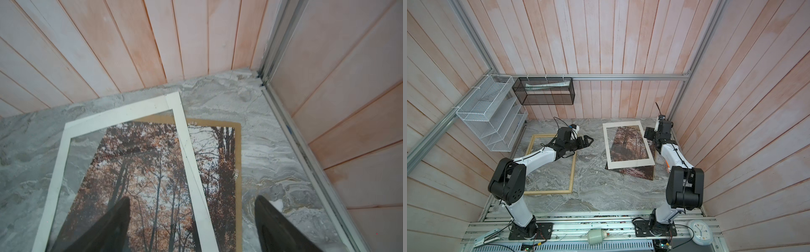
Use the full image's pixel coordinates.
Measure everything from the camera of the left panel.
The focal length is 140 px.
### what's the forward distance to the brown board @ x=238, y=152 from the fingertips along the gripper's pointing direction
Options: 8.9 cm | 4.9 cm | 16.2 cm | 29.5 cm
16.2 cm

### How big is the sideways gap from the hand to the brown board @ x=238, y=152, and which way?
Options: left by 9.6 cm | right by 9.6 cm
right by 9.6 cm

